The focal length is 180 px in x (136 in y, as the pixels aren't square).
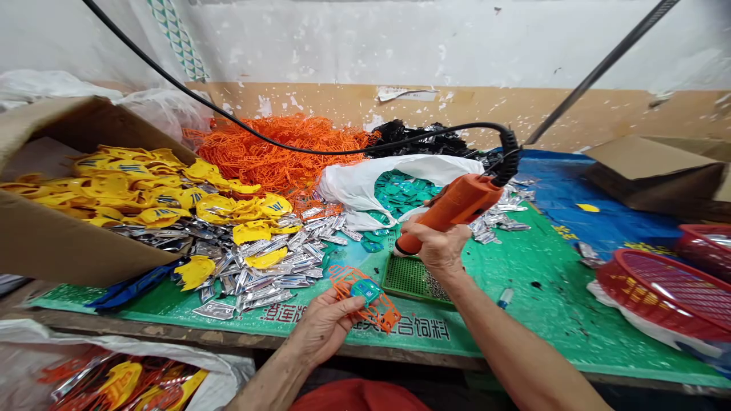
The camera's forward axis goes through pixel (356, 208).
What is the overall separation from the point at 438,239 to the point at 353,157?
1.422 feet

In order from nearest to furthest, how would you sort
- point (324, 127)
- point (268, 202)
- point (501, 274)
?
point (501, 274) → point (268, 202) → point (324, 127)

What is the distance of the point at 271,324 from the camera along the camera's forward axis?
274mm

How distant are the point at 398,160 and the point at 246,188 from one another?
0.40 meters

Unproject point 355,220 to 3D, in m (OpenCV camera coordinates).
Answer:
(-0.003, 0.039, 0.435)

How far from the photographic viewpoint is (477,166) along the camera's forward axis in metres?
0.46

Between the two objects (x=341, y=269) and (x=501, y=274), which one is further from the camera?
(x=501, y=274)

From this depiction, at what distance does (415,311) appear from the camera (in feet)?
0.96

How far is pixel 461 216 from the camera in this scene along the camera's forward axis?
19.2cm

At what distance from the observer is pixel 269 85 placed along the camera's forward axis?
66.8 centimetres

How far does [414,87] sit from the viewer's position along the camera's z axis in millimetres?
648

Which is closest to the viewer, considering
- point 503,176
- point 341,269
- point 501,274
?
point 503,176

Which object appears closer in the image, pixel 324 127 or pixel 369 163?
pixel 369 163

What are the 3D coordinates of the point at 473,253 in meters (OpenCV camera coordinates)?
(0.249, 0.130, 0.387)

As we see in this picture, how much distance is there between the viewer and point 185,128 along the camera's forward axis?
49.1 cm

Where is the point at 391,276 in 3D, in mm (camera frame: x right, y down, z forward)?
(62, 164, 328)

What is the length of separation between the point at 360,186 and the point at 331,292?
305 mm

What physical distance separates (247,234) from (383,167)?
0.37 meters

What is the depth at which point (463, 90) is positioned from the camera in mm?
632

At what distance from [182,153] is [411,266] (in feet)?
2.05

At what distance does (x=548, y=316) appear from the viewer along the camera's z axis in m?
0.29

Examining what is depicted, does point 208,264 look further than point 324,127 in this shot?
No

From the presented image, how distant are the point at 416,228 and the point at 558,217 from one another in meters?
0.54
